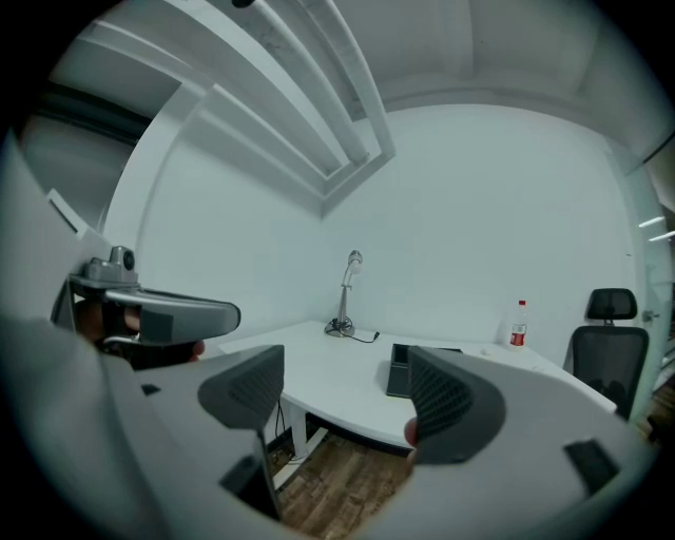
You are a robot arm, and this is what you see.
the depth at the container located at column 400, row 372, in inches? 12.2 inches.
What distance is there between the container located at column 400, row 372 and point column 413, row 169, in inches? 41.3 inches.
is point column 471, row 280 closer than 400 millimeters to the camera No.
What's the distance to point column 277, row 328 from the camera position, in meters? 0.780 meters.
